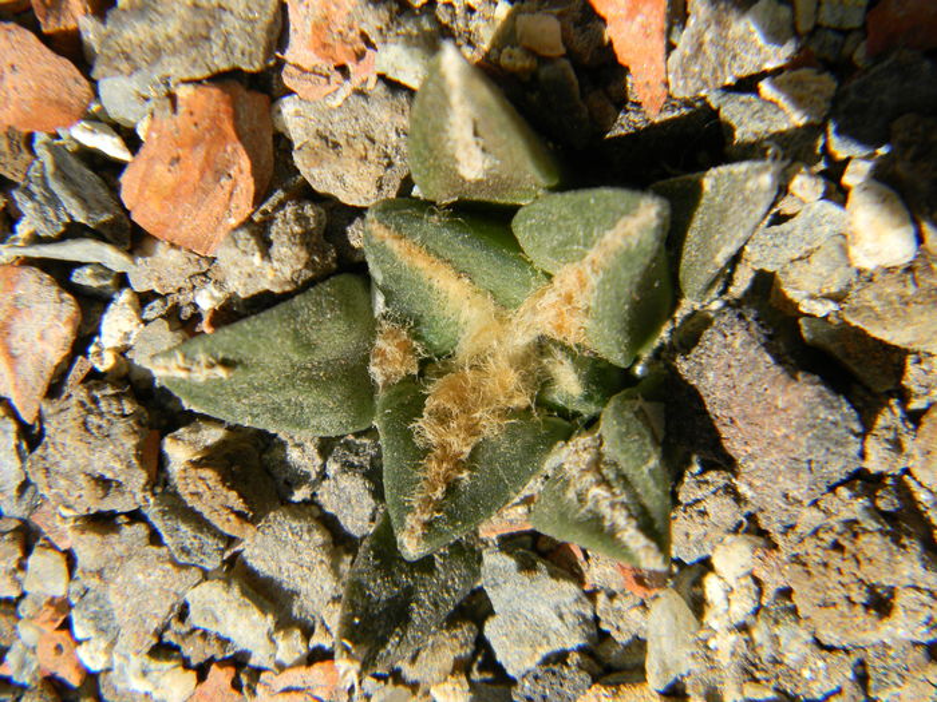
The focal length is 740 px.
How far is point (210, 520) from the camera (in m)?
0.063
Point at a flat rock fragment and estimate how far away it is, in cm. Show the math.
Location: (771, 419)
Edges: (710, 328), (819, 494)
Size in pixels = sqrt((819 - 710)^2 + (494 - 328)^2) = 199 px
Actual size ≈ 1.3 cm
Depth = focal length * actual size / size in pixels = 740 * 1.3 / 199 = 4.8 cm
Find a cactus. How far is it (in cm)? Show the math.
Location: (481, 352)
Edges: (342, 646), (738, 165)
Size in pixels = sqrt((738 - 342)^2 + (646 - 165)^2) = 623 px
Actual size ≈ 4.3 cm
Depth = focal length * actual size / size in pixels = 740 * 4.3 / 623 = 5.1 cm
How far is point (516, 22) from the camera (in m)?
0.052
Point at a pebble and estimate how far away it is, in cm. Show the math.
Location: (201, 165)
Edges: (158, 237), (245, 90)
Size in pixels = sqrt((245 - 158)^2 + (237 - 90)^2) = 171 px
Actual size ≈ 1.3 cm
Depth = focal length * actual size / size in pixels = 740 * 1.3 / 171 = 5.6 cm
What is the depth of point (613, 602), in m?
0.060
